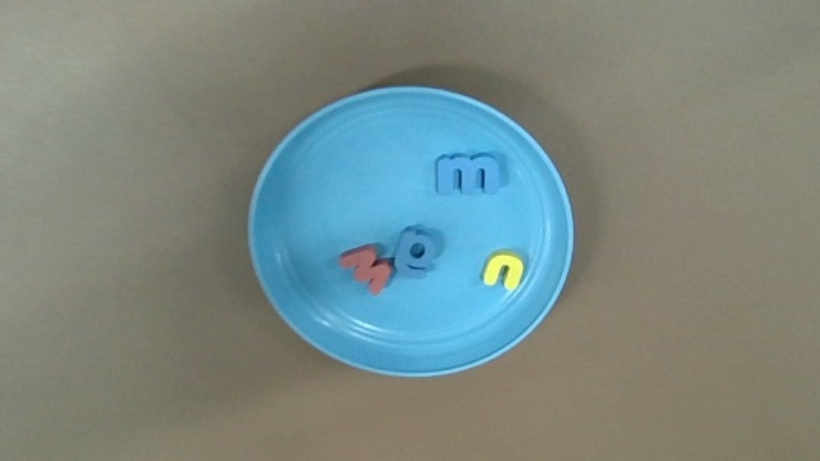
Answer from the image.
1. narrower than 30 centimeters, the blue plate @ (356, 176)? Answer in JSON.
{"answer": true}
